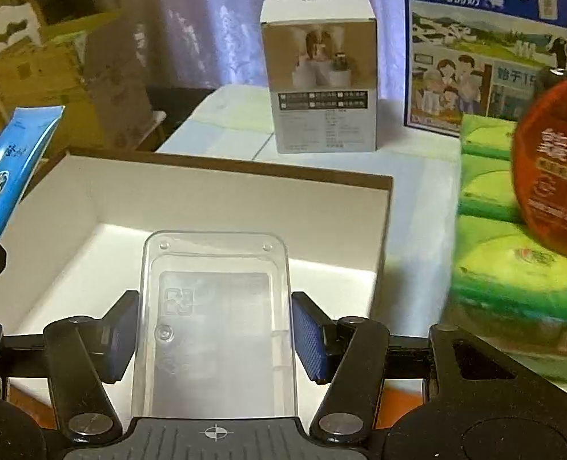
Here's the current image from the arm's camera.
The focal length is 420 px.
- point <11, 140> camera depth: 19.2 cm.
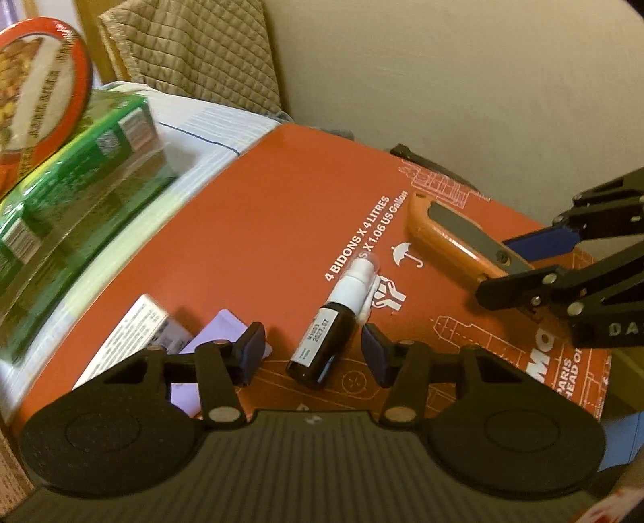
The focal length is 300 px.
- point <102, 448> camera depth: 4.0 cm.
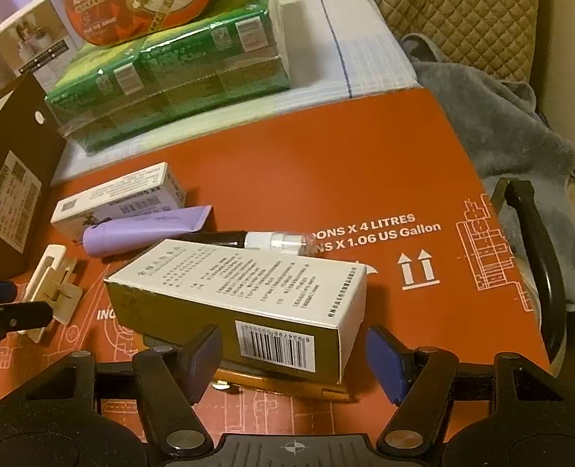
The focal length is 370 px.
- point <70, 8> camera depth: 31.9 cm.
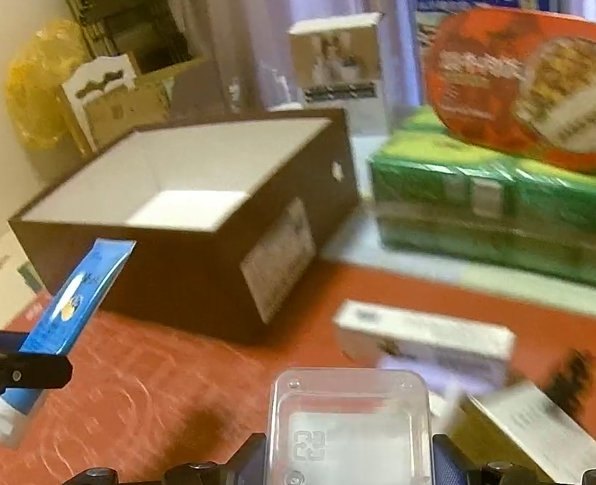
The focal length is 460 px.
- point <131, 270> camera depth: 40.6 cm.
